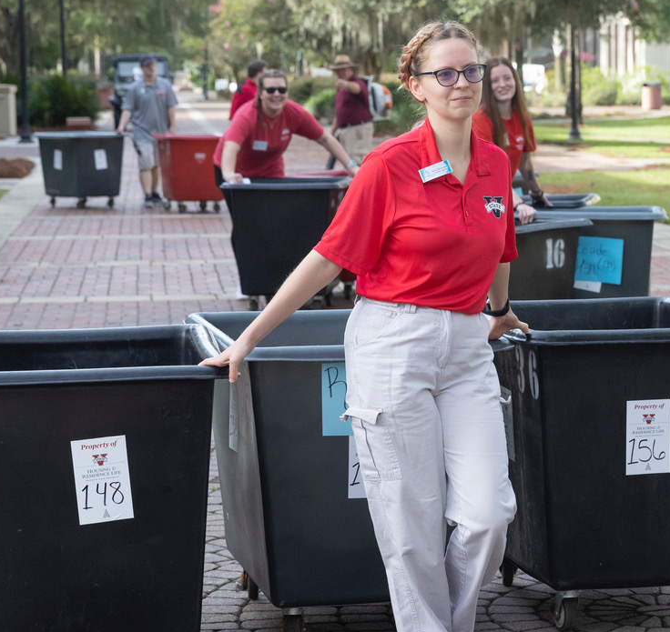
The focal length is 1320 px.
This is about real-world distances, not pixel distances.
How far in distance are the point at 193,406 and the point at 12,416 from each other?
482mm

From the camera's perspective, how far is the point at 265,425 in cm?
386

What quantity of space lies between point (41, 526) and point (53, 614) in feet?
0.85

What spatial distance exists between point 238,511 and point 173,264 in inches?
340

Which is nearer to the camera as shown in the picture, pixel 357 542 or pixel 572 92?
pixel 357 542

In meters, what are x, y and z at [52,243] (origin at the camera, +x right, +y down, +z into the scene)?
(-3.09, -0.80, 14.58)

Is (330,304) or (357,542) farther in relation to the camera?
(330,304)

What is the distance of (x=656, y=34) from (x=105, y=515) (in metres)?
52.3

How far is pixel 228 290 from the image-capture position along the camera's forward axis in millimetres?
11076

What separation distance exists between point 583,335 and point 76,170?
49.8 ft

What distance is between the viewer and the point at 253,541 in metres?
4.11

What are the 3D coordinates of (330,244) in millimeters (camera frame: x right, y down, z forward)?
(-11, -187, 3447)

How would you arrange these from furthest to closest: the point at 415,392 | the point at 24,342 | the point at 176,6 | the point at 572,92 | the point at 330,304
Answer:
1. the point at 176,6
2. the point at 572,92
3. the point at 330,304
4. the point at 24,342
5. the point at 415,392

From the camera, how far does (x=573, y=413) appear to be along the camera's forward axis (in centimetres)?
401

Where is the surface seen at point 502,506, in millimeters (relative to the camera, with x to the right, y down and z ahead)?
(445, 504, 3489)

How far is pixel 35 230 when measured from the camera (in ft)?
51.8

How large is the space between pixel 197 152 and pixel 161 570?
561 inches

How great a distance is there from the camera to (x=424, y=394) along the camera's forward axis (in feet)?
11.4

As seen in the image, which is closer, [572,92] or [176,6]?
[572,92]

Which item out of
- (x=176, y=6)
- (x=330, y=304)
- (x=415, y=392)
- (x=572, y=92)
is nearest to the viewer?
(x=415, y=392)

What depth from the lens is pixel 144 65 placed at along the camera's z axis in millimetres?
17141

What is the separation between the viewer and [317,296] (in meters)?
10.6

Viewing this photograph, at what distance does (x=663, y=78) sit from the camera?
67.9 metres
